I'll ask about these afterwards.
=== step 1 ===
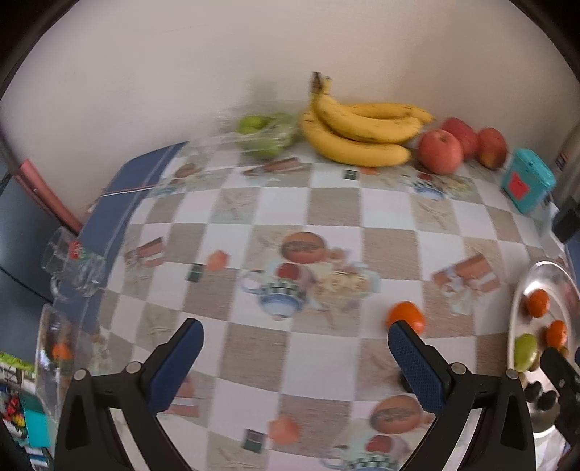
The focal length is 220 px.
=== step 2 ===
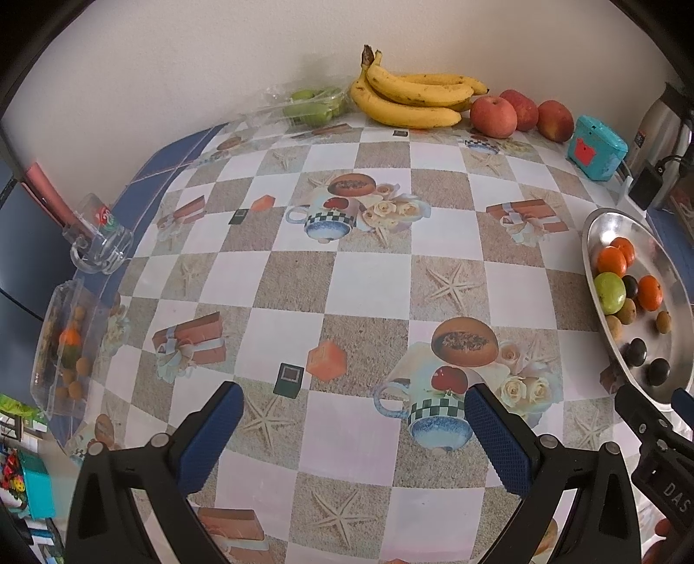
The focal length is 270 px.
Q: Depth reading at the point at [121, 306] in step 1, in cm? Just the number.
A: 25
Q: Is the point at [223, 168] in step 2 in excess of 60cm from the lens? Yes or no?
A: no
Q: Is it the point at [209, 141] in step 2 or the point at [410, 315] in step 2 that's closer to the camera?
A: point at [410, 315] in step 2
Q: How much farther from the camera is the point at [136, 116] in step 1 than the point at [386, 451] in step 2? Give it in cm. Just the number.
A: 22
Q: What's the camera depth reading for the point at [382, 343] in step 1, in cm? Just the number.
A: 19
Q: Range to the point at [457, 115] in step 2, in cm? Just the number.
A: 29
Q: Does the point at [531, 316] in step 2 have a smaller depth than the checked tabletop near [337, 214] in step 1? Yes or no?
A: yes
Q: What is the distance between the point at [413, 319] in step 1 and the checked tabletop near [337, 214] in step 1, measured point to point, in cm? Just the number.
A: 15
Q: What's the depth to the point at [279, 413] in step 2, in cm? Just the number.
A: 18
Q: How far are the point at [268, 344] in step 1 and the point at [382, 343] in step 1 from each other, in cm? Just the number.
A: 11
